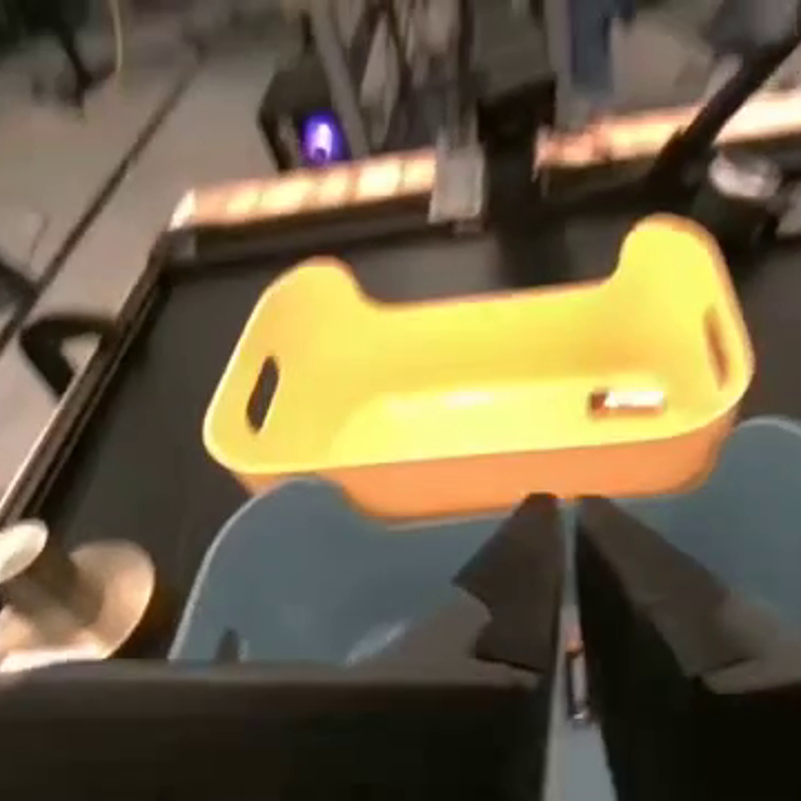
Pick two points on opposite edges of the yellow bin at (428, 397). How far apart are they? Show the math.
Actual span ≈ 27.9 cm
Edge pixels: (207, 410), (748, 343)
Span in pixels = √((748 − 207)² + (410 − 343)²) = 545 px
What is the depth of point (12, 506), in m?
0.513
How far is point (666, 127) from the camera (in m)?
0.823
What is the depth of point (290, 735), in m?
0.035
